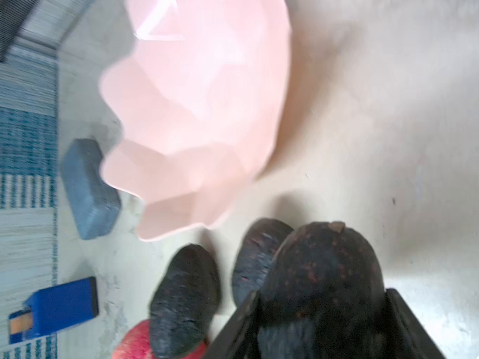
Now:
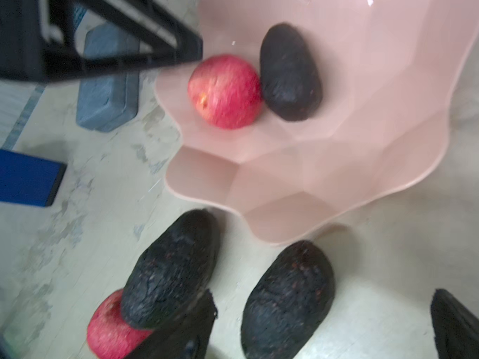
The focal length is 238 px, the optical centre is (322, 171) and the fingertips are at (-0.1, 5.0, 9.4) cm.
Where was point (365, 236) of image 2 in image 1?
[310, 188]
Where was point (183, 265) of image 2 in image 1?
[181, 293]
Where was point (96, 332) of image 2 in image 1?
out of view
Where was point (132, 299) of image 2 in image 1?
[154, 339]
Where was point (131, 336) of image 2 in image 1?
out of view
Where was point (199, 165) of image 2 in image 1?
[163, 211]
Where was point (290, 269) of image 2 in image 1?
[248, 246]
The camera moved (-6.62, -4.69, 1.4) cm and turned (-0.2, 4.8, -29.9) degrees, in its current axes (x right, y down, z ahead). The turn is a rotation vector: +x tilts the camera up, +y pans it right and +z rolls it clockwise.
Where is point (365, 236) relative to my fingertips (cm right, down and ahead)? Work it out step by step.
Match in image 1: (310, 188)
Lens distortion: small
With the camera's turn undone = (310, 188) rotated by (0.2, -4.8, 29.9) degrees = (284, 174)
Disparity in x = 284 - 365 = -81 px
Pixels from centre = 284 - 322 = -38 px
Depth = (focal length * move right - pixels from centre * move ahead) / disparity = (238 * (-6.62) - (-38) * 1.4) / (-81) = (-1575.56 - (-53.2)) / (-81) = -1522.36 / (-81) = 18.8 cm
Right of the camera ≈ 3.4 cm
Down from the camera ≈ 4.9 cm
From the fingertips = (right, down, depth) - fingertips = (3.4, 4.9, 18.8) - (-0.1, 5.0, 9.4) = (3.5, -0.1, 9.4) cm
Would closing now pinch that exact spot? no
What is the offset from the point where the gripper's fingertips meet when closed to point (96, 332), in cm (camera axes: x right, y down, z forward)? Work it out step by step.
Match in image 1: out of view, so can't triangulate
Depth by eye ≈ 18.2 cm
Right of the camera ≈ -17.4 cm
Down from the camera ≈ 11.6 cm
From the fingertips = (right, down, depth) - fingertips = (-17.4, 11.6, 18.2) - (-0.1, 5.0, 9.4) = (-17.3, 6.6, 8.8) cm
Would closing now pinch that exact spot? no
